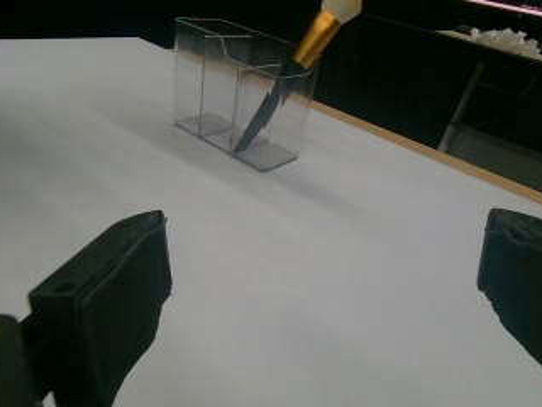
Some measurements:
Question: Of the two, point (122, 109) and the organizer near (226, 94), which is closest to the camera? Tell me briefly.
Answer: For point (122, 109) versus the organizer near (226, 94), closer to the camera is the organizer near (226, 94).

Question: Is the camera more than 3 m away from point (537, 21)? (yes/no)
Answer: No.

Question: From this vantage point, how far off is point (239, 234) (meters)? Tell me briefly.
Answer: Point (239, 234) sits 0.255 m from the camera.

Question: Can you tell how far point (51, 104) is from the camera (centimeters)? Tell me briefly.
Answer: The z-distance from the camera to point (51, 104) is 37.4 cm.

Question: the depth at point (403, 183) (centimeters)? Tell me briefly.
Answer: From the viewpoint of this photo, point (403, 183) is 36.5 cm away.

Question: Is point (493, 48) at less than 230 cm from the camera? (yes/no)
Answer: Yes.

